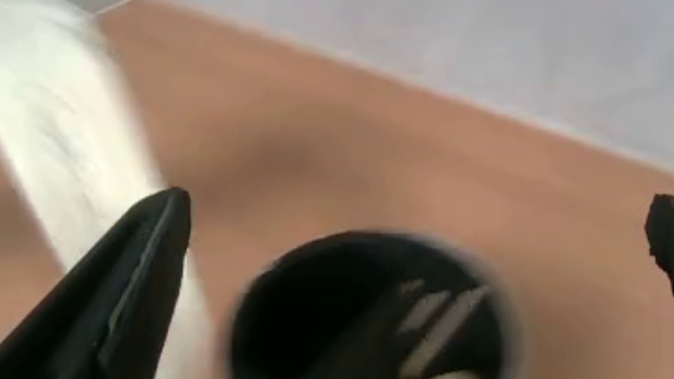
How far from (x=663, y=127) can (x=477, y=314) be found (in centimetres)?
43.6

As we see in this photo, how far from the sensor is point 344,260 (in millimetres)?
334

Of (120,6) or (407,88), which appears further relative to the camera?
(120,6)

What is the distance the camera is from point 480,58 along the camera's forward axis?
733 millimetres

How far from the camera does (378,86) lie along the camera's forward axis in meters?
0.863

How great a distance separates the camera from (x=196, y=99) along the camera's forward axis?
3.070 feet

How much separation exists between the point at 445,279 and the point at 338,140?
0.503 meters

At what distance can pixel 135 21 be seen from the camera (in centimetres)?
112.3

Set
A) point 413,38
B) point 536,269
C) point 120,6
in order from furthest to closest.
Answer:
point 120,6
point 413,38
point 536,269

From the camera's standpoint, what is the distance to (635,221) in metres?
0.614

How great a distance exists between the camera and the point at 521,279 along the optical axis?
578mm

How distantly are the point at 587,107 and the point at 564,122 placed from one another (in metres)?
0.035

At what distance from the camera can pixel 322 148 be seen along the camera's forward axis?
0.797 meters

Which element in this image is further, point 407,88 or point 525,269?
point 407,88

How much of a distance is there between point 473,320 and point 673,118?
436mm

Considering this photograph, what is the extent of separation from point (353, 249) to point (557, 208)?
39.5 cm

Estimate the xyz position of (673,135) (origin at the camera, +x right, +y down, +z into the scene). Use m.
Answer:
(0.351, -0.057, 0.618)

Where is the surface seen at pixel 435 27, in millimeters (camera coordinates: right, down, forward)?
(122, -198, 752)

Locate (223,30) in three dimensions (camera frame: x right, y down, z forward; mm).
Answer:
(-187, -263, 1048)

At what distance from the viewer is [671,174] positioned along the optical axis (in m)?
0.642

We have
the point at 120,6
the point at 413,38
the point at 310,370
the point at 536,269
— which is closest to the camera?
the point at 310,370

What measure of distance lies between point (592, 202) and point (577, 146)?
0.285ft

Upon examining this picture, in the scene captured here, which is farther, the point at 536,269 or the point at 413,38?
the point at 413,38
